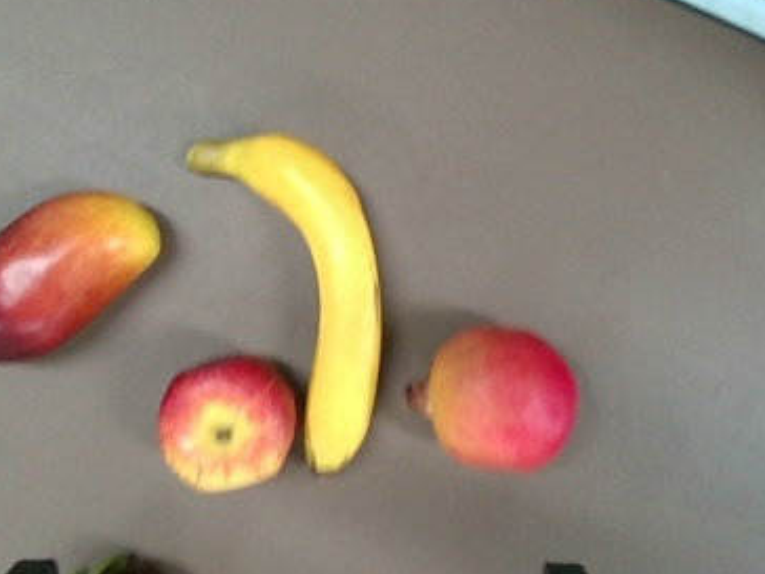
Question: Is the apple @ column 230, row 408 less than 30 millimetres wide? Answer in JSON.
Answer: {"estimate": false}

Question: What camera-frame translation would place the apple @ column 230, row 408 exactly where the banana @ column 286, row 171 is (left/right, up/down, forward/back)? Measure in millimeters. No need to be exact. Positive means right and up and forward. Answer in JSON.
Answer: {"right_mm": 26, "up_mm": 120, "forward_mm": 26}

